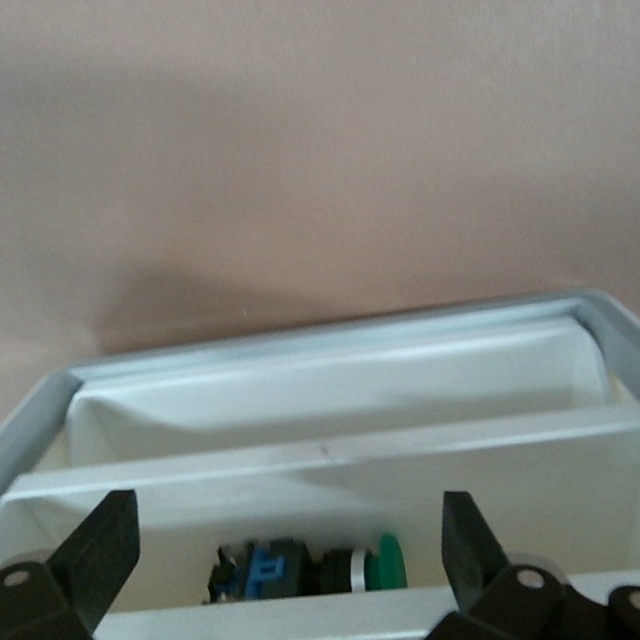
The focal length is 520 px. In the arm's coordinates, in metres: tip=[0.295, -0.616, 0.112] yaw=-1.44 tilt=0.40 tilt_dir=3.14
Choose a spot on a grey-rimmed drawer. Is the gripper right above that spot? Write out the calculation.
Grey-rimmed drawer: pixel (334, 339)
Where the gripper would land: (298, 457)
Gap right in the image ≈ 0.010 m
Gap up in the image ≈ 0.009 m
Image right, in the arm's axes = (cos(yaw), sin(yaw)) = (cos(-1.44), sin(-1.44)) = (0.130, -0.991)
Image up, in the arm's axes = (-sin(yaw), cos(yaw)) = (0.991, 0.130)
Move = gap right * image right + gap up * image up = 0.010 * (0.130, -0.991) + 0.009 * (0.991, 0.130) = (0.010, -0.009) m
Target = tip + move = (0.295, -0.616) + (0.010, -0.009) = (0.305, -0.625) m
Length of the move = sqrt(0.010^2 + (-0.009)^2) = 0.013 m
Lined up (within 0.02 m)? 0.013 < 0.02, so yes
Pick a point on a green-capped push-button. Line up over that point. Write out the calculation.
Green-capped push-button: pixel (312, 567)
Where the gripper would land: (298, 457)
Gap right in the image ≈ 0.004 m
Gap up in the image ≈ -0.051 m
Image right, in the arm's axes = (cos(yaw), sin(yaw)) = (cos(-1.44), sin(-1.44)) = (0.130, -0.991)
Image up, in the arm's axes = (-sin(yaw), cos(yaw)) = (0.991, 0.130)
Move = gap right * image right + gap up * image up = 0.004 * (0.130, -0.991) + (-0.051) * (0.991, 0.130) = (-0.050, -0.011) m
Target = tip + move = (0.295, -0.616) + (-0.050, -0.011) = (0.245, -0.627) m
Length of the move = sqrt((-0.050)^2 + (-0.011)^2) = 0.051 m
Lined up already (within 0.02 m)? 0.051 >= 0.02, so no
